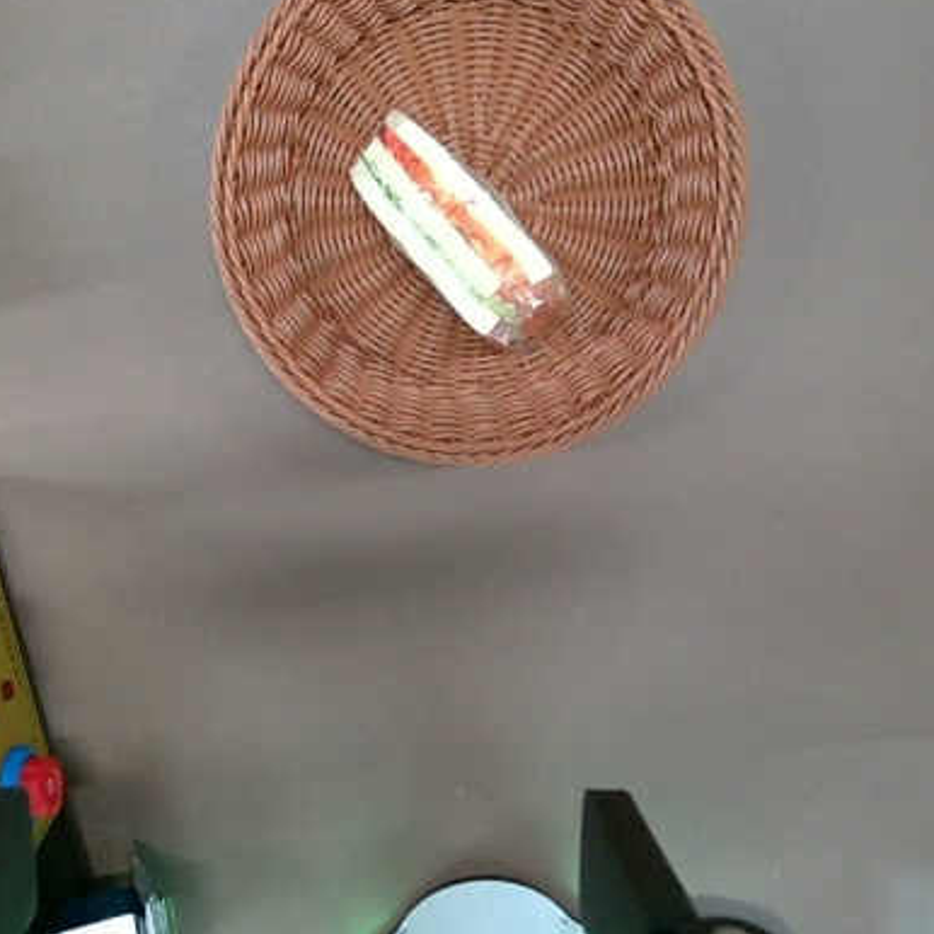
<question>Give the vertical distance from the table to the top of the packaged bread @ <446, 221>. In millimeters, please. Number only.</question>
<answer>127</answer>
